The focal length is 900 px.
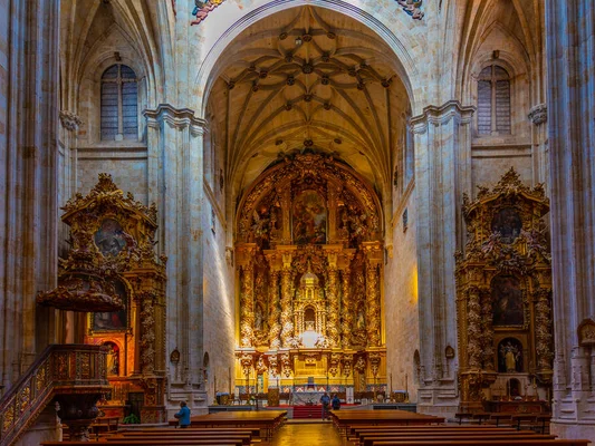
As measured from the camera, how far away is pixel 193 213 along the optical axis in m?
31.2

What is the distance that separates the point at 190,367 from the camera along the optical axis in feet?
99.8

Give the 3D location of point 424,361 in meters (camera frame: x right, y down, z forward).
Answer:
(4.36, 4.76, 30.92)

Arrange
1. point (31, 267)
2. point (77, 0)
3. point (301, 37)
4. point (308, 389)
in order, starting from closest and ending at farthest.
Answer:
point (31, 267), point (77, 0), point (301, 37), point (308, 389)

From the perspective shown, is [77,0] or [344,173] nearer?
[77,0]

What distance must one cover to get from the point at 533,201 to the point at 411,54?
24.0ft

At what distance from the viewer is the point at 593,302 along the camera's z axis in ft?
53.3

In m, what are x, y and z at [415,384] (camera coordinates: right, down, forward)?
(4.52, 6.16, 34.50)

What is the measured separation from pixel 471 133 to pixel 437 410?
31.0 ft

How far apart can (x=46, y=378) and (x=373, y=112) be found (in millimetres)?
28887

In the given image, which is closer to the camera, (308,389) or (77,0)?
(77,0)

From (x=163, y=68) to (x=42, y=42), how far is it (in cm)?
1428

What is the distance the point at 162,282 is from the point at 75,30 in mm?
8598

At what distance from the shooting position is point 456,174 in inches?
1194

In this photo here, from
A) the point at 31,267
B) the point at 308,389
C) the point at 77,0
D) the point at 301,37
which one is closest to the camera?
the point at 31,267

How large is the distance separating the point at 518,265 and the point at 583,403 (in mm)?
12955

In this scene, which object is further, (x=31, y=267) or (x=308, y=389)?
(x=308, y=389)

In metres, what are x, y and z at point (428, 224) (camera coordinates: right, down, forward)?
(4.52, 0.06, 31.28)

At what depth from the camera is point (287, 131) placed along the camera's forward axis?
4554 centimetres

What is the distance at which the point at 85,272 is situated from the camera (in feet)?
54.3

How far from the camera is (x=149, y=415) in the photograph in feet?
90.2

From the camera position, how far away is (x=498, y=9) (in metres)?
30.2

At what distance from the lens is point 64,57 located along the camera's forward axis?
1128 inches
